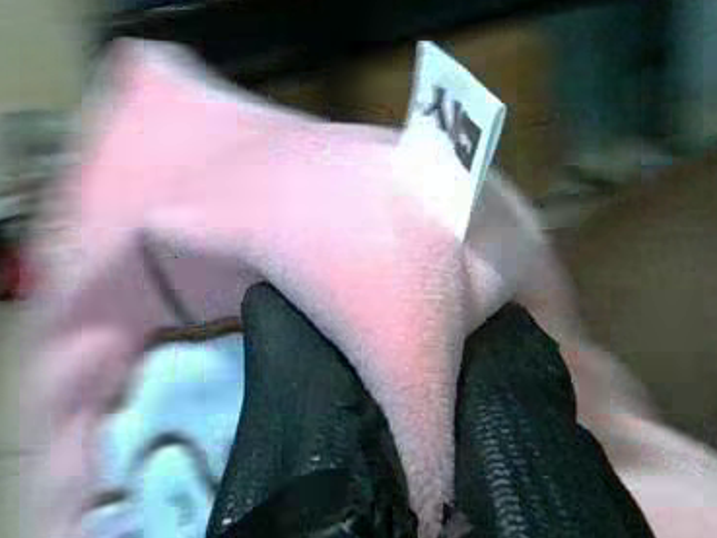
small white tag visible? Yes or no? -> yes
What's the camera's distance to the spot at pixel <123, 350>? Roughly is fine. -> approximately 142mm
